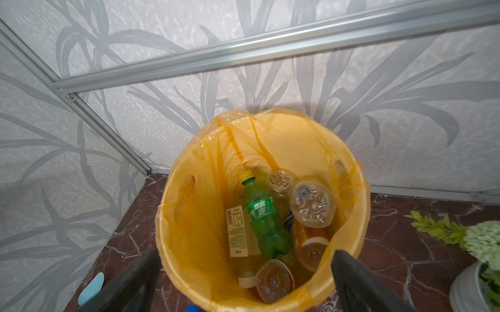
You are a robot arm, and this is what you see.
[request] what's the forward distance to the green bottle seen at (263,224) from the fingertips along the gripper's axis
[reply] Approximately 0.177 m.
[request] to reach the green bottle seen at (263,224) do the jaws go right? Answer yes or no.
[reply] Yes.
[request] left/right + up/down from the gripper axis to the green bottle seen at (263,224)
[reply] Right: 0.041 m, down: 0.163 m.
